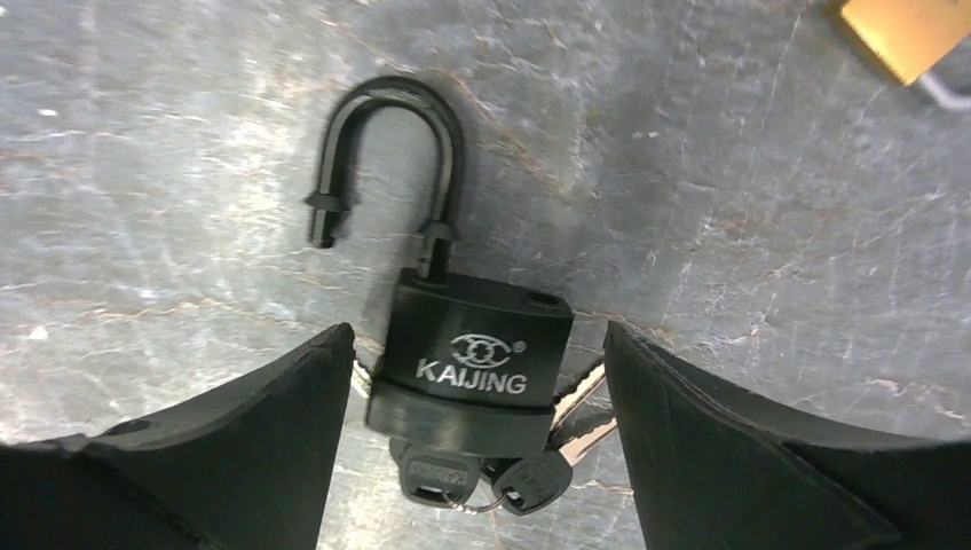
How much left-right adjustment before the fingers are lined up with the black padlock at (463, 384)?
0.005 m to the left, approximately.

